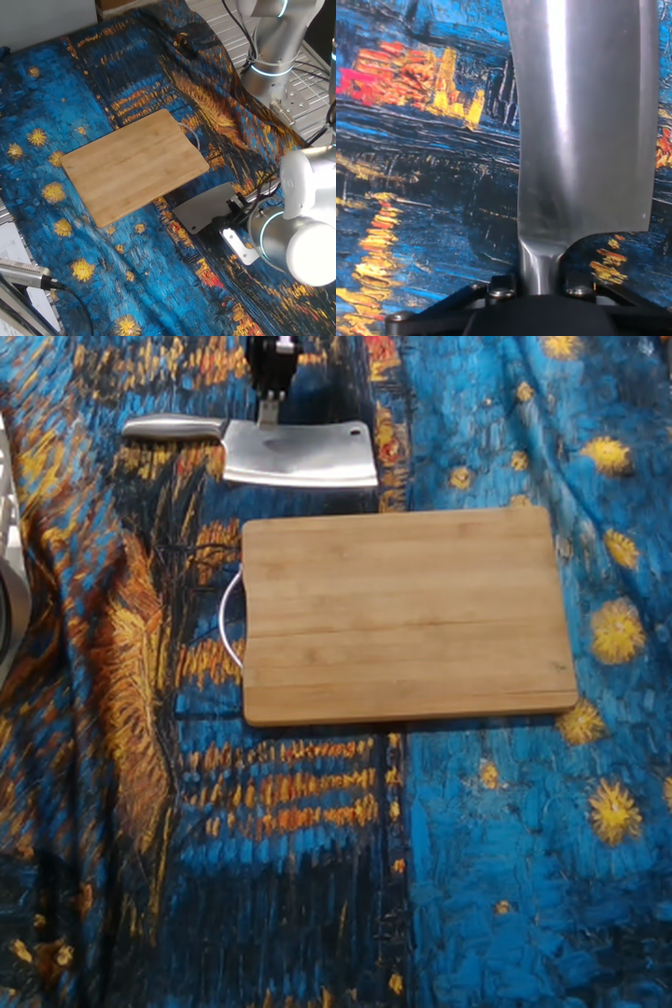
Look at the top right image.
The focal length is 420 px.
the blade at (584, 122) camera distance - 8.4 inches
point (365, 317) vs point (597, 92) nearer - Point (597, 92)
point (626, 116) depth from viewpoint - 8.5 inches
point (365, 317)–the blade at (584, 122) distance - 7.0 inches
